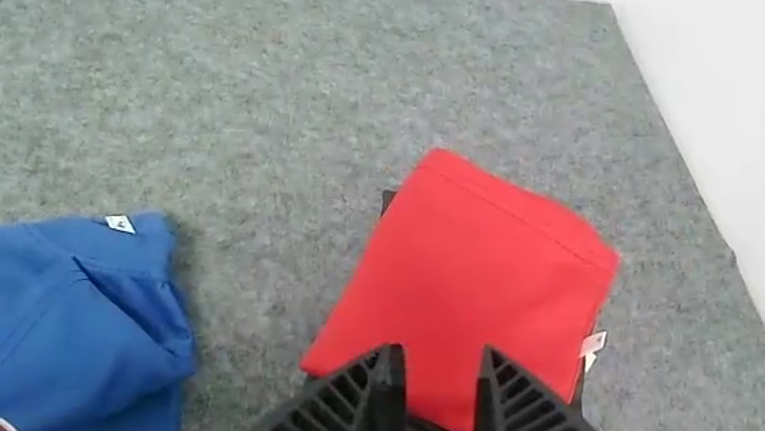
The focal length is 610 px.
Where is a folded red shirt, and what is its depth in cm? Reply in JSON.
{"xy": [462, 278], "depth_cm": 35.4}
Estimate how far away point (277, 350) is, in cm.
35.5
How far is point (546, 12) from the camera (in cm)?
58.8
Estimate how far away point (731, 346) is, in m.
0.465
